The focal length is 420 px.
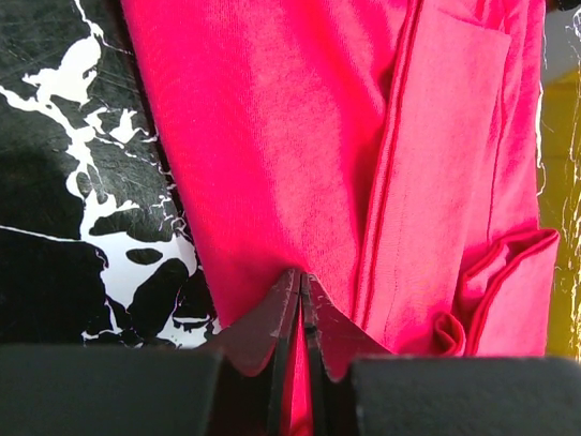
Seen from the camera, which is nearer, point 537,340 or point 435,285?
point 435,285

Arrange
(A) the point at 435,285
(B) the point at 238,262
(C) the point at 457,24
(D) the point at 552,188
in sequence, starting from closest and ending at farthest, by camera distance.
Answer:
(B) the point at 238,262
(C) the point at 457,24
(A) the point at 435,285
(D) the point at 552,188

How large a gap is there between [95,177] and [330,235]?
0.077 m

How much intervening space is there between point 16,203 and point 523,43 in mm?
232

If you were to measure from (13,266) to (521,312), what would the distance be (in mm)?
259

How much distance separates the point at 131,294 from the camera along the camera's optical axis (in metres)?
0.119

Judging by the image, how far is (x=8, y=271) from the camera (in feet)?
0.327

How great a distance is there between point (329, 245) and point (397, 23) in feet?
0.272

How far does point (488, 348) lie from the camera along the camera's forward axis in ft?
0.729

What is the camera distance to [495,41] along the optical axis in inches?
7.42

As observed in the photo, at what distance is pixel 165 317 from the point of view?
0.127m

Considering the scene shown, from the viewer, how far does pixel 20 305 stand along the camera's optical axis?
0.102 meters

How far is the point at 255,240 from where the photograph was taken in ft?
0.434

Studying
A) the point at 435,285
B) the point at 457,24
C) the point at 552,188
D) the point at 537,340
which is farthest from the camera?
the point at 552,188

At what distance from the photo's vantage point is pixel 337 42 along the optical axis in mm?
135

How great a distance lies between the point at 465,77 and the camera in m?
0.179

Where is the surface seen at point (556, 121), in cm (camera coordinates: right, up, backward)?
(18.6, 6.7, -28.5)

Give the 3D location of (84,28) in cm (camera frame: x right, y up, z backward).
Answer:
(-5.0, 4.6, -10.2)

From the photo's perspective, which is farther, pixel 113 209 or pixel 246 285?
pixel 246 285

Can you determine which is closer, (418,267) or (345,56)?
(345,56)

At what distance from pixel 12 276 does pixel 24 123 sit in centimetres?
3.6

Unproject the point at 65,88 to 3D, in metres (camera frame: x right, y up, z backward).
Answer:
(-0.054, 0.031, -0.101)

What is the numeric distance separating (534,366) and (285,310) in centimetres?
7.7
